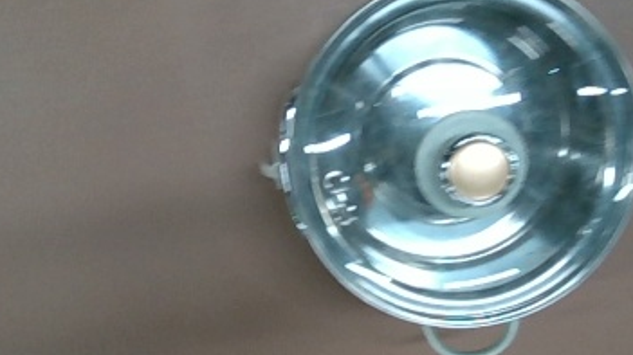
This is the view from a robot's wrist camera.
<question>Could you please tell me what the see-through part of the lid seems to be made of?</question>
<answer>Clear glass</answer>
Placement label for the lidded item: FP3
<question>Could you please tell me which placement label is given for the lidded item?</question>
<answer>The placement label given is FP3.</answer>
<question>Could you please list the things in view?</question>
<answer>A pot with a transparent lid, a round knob and a loop handle is on a plain brownish surface.</answer>
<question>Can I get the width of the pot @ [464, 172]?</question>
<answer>9.9 inches</answer>
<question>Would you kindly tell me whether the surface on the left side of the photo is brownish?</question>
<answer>Yes, it is.</answer>
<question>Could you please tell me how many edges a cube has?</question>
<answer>Twelve edges</answer>
